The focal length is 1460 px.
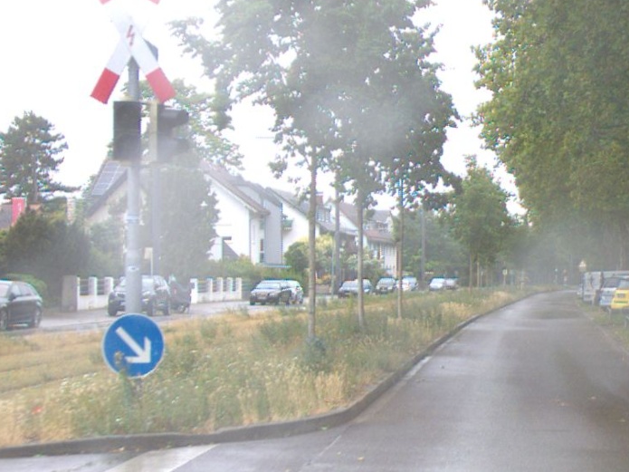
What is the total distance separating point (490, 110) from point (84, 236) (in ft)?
126

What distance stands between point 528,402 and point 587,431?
3.62 metres

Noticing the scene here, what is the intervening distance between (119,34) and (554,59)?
916 inches

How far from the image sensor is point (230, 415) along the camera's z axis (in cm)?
1478

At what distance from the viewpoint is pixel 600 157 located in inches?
2217

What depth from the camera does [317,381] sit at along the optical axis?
16824 millimetres

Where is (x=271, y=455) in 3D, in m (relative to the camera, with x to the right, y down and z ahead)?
(-0.42, 2.03, 14.43)

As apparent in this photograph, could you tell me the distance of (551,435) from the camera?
14990mm

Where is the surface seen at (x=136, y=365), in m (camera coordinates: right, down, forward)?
(-1.69, 1.19, 14.48)

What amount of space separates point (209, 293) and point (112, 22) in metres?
2.63

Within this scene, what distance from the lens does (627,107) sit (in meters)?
38.6

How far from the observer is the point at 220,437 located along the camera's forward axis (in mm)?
14156

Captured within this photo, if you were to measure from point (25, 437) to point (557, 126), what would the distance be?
3645cm

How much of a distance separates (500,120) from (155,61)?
3690 centimetres

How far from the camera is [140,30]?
47.7 ft

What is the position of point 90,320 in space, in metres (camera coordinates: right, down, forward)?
(-2.10, 0.77, 14.43)

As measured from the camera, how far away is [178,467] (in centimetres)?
1431

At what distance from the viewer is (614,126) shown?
1853 inches
